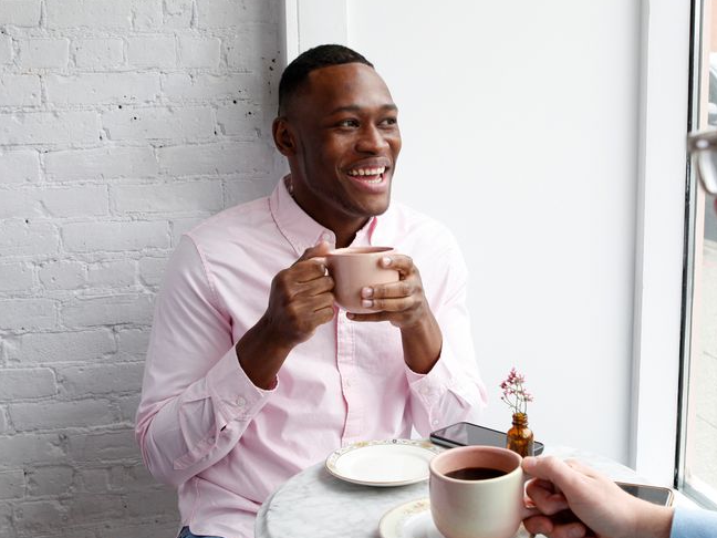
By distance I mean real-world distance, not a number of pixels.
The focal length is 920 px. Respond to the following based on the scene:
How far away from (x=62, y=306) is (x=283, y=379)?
2.26ft

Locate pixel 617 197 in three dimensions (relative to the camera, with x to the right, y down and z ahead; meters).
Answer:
(0.67, -0.19, 2.35)

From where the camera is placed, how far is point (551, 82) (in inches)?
89.7

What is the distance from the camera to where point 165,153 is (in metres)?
2.17

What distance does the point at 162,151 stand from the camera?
7.12 feet

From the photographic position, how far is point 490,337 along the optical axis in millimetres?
2331

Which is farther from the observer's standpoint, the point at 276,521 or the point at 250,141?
the point at 250,141

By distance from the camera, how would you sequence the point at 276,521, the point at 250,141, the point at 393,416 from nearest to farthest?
1. the point at 276,521
2. the point at 393,416
3. the point at 250,141

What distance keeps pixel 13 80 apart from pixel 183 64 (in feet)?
1.22

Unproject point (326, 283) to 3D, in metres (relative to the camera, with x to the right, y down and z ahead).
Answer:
(-0.05, 0.03, 1.55)

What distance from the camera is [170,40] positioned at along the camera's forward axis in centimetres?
214

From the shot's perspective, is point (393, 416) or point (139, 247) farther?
point (139, 247)

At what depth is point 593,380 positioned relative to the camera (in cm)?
241

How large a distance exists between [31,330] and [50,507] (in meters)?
0.44

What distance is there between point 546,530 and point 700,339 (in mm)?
1460

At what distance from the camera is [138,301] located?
222 centimetres

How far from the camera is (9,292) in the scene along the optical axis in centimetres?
219

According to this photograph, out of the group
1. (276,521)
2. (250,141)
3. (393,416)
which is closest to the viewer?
(276,521)

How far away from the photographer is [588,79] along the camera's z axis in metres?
2.29

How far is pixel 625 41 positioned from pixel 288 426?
130 cm

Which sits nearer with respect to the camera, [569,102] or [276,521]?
[276,521]

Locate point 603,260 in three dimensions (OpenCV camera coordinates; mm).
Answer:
(640, -21, 2364)

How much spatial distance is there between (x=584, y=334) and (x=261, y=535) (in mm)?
1381
